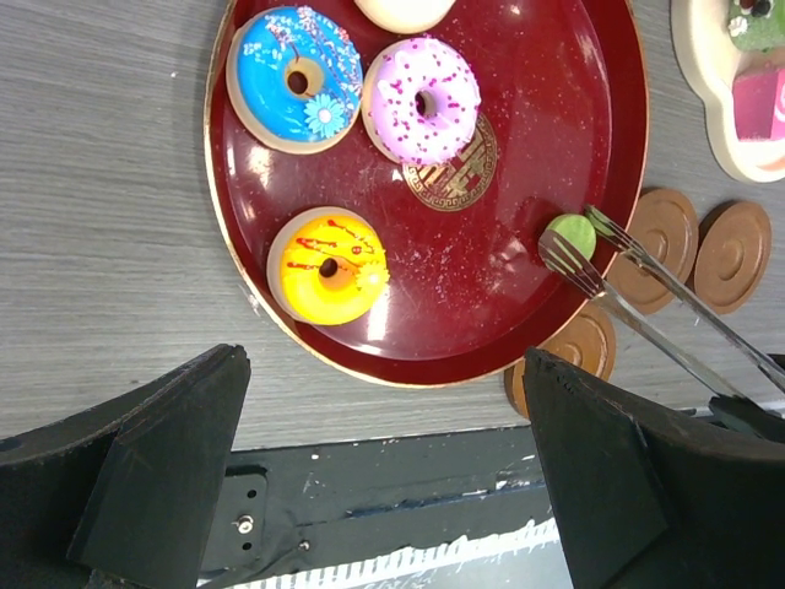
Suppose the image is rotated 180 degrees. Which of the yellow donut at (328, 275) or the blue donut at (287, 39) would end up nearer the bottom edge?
The blue donut.
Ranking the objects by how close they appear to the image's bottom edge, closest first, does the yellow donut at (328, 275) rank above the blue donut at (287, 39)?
Yes.
